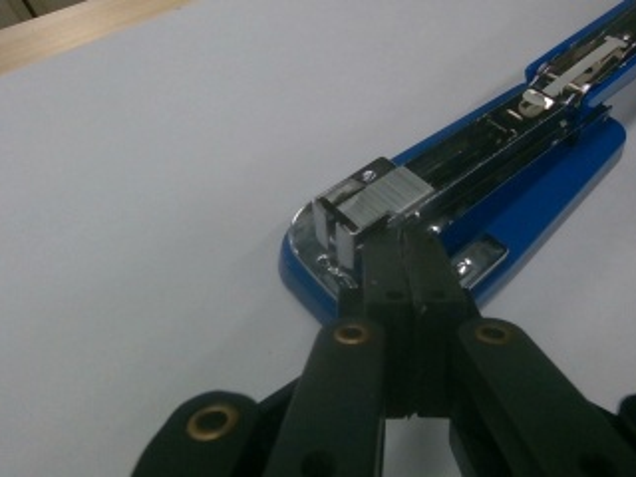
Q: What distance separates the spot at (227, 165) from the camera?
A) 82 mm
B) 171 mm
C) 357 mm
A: B
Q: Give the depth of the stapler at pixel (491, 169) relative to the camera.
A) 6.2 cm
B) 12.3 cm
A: B
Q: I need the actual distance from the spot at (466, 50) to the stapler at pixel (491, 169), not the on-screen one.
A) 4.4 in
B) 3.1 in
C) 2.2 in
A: A
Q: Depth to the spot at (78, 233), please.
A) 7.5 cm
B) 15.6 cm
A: B
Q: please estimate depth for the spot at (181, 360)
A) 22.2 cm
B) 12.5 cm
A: B
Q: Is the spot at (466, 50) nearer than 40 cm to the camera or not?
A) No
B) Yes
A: B
